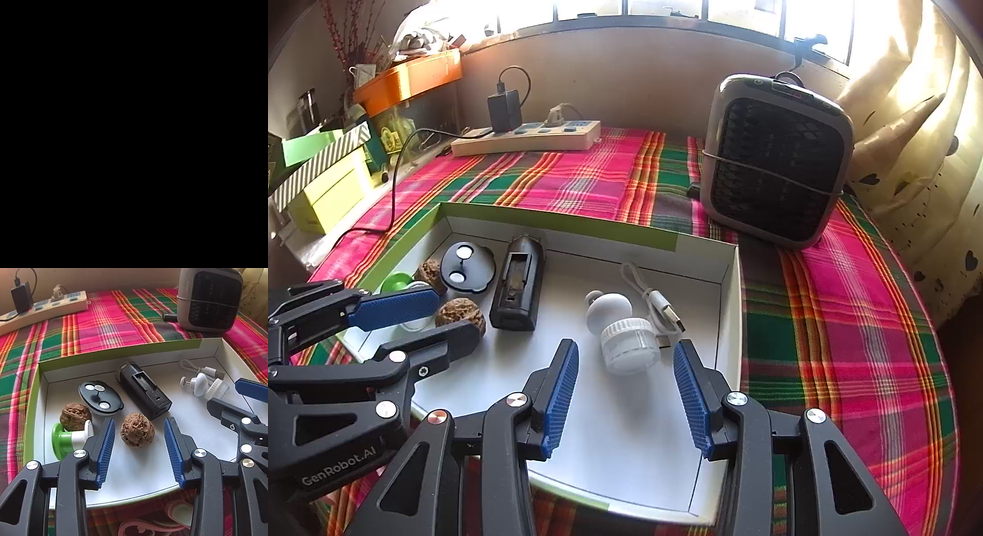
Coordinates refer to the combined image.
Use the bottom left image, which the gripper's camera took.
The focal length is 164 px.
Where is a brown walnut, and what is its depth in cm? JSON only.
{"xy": [137, 433], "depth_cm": 12.1}
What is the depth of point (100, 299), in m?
0.366
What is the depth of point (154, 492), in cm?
11.1
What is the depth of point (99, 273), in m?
0.403
